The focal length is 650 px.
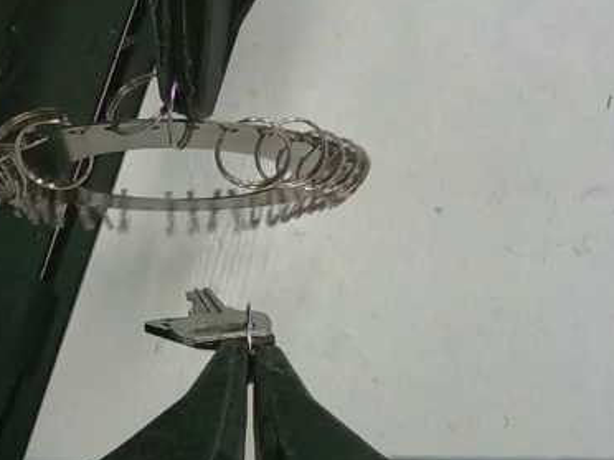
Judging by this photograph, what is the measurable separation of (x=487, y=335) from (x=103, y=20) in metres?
0.344

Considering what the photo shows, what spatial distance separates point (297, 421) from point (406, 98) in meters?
0.418

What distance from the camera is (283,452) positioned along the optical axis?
0.083 m

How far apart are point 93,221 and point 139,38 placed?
0.126 meters

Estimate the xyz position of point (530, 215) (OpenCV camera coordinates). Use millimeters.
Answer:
(169, -10, 508)

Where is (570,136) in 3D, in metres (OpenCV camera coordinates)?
(0.206, -0.073, 0.531)

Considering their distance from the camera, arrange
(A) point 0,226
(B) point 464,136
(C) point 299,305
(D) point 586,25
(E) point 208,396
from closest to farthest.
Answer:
(E) point 208,396, (A) point 0,226, (C) point 299,305, (B) point 464,136, (D) point 586,25

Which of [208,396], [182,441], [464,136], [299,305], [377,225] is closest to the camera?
[182,441]

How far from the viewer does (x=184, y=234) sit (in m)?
0.419

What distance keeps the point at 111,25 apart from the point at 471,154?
27.1cm

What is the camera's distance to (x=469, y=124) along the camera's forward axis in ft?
1.649

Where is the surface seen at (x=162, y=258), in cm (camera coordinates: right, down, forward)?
(-9.3, 1.8, 41.2)

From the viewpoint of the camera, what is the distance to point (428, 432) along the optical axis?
1.484 feet

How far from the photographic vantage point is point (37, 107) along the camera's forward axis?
0.401 meters

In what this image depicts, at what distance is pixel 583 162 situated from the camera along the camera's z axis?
53.2 centimetres

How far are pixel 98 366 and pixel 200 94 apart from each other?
0.888 ft

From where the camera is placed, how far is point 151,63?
433 mm

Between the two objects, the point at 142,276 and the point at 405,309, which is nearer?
the point at 142,276

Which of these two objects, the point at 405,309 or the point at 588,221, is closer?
the point at 405,309

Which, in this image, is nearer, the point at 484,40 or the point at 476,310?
the point at 476,310

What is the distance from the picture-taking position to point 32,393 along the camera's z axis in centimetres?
37.6

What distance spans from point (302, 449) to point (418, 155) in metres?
0.416

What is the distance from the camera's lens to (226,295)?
0.421m
